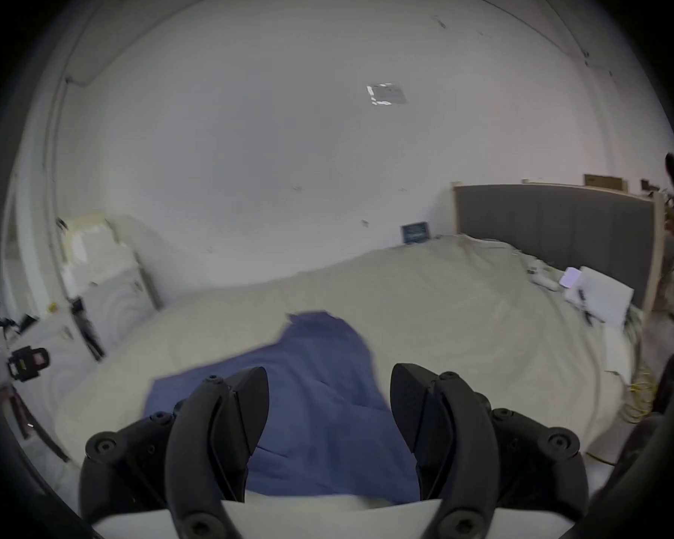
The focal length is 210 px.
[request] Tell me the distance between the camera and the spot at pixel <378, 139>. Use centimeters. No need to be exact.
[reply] 109 cm.
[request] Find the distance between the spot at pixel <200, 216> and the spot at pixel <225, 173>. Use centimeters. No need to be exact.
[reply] 31 cm.
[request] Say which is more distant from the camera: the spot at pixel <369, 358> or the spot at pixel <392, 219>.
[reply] The spot at pixel <392, 219>.
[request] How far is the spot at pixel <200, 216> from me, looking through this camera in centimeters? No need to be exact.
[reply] 113 cm.
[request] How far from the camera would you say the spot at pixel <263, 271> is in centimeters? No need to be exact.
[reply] 126 cm.
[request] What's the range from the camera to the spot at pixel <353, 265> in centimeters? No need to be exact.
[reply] 111 cm.
